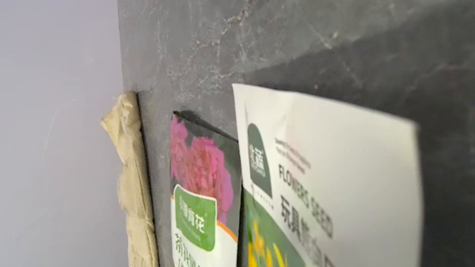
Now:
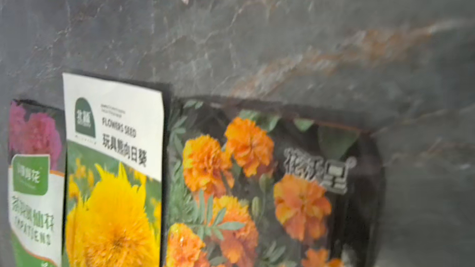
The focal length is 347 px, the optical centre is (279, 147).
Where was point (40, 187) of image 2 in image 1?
[205, 239]
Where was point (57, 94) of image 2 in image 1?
[227, 116]
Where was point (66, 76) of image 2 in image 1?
[238, 89]
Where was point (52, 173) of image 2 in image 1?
[220, 227]
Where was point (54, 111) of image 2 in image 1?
[223, 140]
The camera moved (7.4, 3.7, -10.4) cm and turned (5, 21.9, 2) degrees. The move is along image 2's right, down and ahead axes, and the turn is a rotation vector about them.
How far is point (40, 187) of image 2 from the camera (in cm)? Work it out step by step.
Same point in image 1: (205, 239)
Lens distortion: small, but non-square pixels can throw off triangulation
Estimated depth ≈ 26.5 cm
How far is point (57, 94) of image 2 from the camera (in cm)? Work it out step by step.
Same point in image 1: (227, 116)
Lens distortion: small
With the camera's turn undone = (227, 116) rotated by (-5, -21.9, -2) degrees = (75, 149)
Disparity in y = 149 - 94 = 55 px
Pixels from centre = 149 - 147 = 2 px
Depth = (focal length × move down - pixels from centre × move ahead) / disparity = (347 × 3.7 - 2 × (-10.4)) / 55 = (1283.9 - (-20.8)) / 55 = 1304.7 / 55 = 23.7 cm
